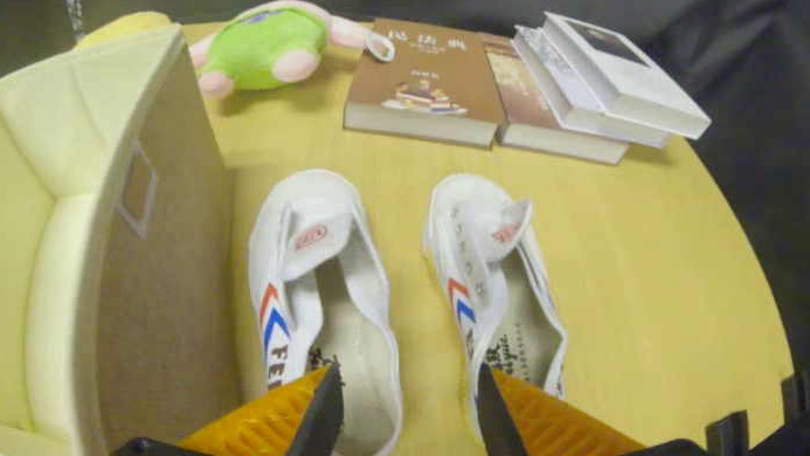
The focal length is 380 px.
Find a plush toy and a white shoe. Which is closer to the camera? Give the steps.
Plush toy: pixel (260, 56), depth ≈ 33.7 cm
White shoe: pixel (483, 251), depth ≈ 24.5 cm
Compare the depths: 24.5 < 33.7
Answer: white shoe
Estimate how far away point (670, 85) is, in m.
0.436
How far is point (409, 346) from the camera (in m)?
0.272
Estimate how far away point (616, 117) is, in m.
0.406
